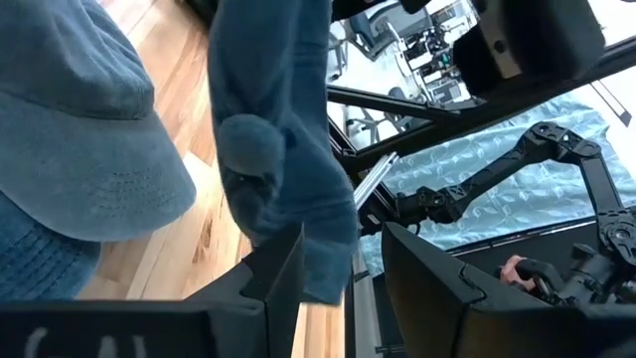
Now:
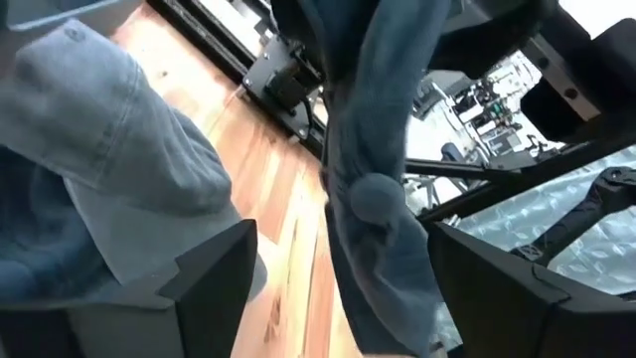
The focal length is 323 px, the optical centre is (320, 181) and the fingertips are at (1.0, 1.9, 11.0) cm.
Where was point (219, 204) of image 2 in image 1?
[137, 109]
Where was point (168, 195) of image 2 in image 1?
[65, 87]
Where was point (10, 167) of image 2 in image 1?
out of view
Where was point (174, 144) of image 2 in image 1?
[70, 26]
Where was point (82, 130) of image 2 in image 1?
out of view
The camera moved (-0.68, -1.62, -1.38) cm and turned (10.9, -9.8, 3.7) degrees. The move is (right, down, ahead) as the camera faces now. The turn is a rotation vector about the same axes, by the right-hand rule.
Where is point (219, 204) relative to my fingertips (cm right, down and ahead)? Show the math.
In image 1: (137, 109)
Lens distortion: small
With the camera's turn undone = (137, 109) rotated by (-10.9, 9.8, -3.7) degrees = (205, 184)
Parallax in y = 184 - 204 = -20 px
Pixels from centre = 184 - 181 = 3 px
Depth = (focal length * move down - pixels from centre * move ahead) / parallax = (323 * (-1.62) - 3 * (-1.38)) / (-20) = (-523.26 - (-4.14)) / (-20) = -519.12 / (-20) = 26.0 cm
Right of the camera = (x - centre x) * depth / focal length = (219 - 320) * 26.0 / 323 = -8.1 cm
Down from the camera = (y - centre y) * depth / focal length = (204 - 181) * 26.0 / 323 = 1.9 cm
Offset = (right, down, depth) - fingertips = (-8.1, 1.9, 26.0) - (1.0, 1.9, 11.0) = (-9.1, 0.0, 15.0) cm
Between the fingers? no
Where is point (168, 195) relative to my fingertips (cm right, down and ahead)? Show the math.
In image 1: (65, 87)
Lens distortion: small
With the camera's turn undone = (65, 87) rotated by (-10.9, 9.8, -3.7) degrees = (148, 170)
Parallax in y = 170 - 195 = -25 px
Pixels from centre = 170 - 181 = -11 px
Depth = (focal length * move down - pixels from centre * move ahead) / parallax = (323 * (-1.62) - (-11) * (-1.38)) / (-25) = (-523.26 - 15.18) / (-25) = -538.44 / (-25) = 21.5 cm
Right of the camera = (x - centre x) * depth / focal length = (168 - 320) * 21.5 / 323 = -10.1 cm
Down from the camera = (y - centre y) * depth / focal length = (195 - 181) * 21.5 / 323 = 0.9 cm
Offset = (right, down, depth) - fingertips = (-10.1, 0.9, 21.5) - (1.0, 1.9, 11.0) = (-11.1, -1.0, 10.5) cm
Between the fingers? no
